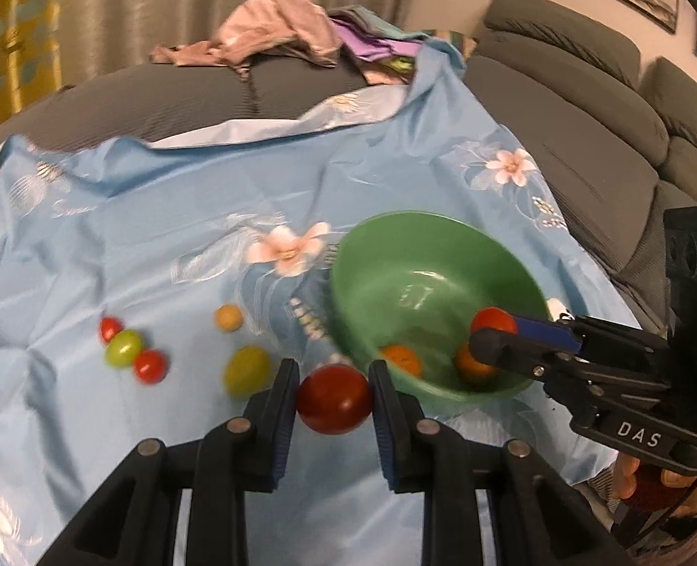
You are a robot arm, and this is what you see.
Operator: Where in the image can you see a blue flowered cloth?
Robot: column 89, row 247
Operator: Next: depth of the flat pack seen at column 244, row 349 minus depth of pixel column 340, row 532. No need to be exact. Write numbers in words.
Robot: Not found.
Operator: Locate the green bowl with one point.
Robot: column 415, row 217
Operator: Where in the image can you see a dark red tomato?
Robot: column 333, row 399
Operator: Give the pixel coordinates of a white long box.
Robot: Not in view.
